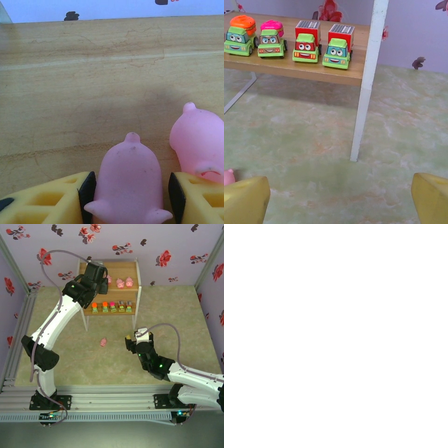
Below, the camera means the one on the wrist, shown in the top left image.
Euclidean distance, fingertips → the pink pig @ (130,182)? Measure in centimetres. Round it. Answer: From the fingertips, the distance to the pink pig @ (130,182) comes to 2 cm.
